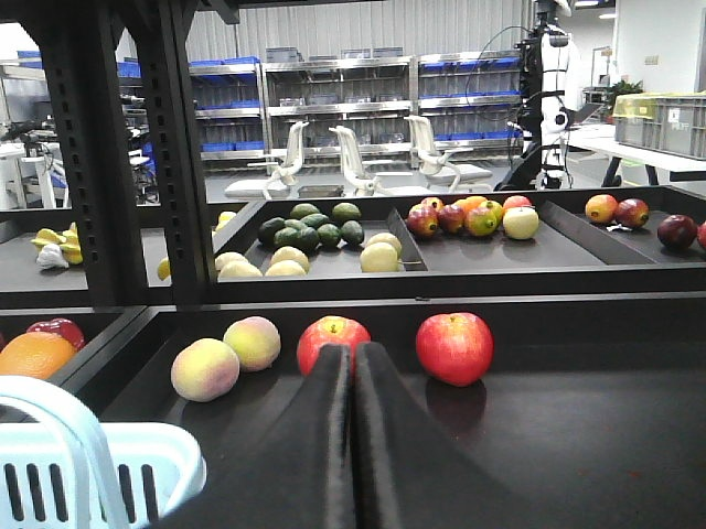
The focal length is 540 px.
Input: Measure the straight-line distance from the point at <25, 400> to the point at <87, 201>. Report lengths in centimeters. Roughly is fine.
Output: 64
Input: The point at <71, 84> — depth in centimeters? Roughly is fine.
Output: 77
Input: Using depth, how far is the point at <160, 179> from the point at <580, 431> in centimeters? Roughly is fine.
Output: 64
